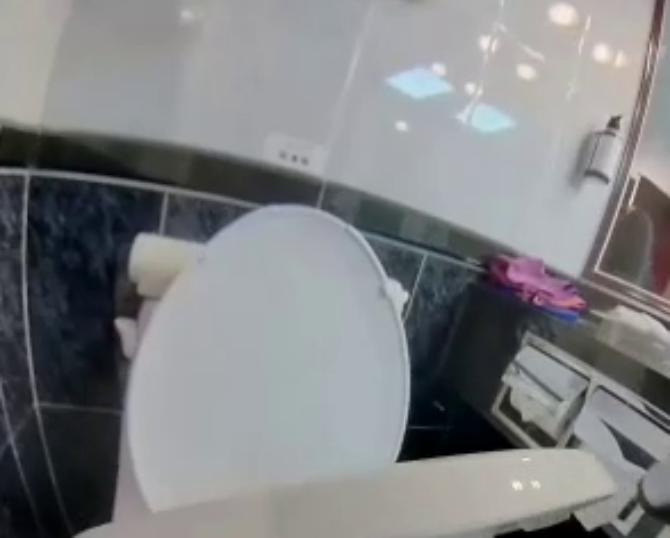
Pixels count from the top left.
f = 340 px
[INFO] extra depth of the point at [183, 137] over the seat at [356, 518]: 45.8 centimeters
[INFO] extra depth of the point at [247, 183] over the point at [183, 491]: 21.3 centimeters
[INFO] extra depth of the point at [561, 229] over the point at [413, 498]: 67.8 centimeters
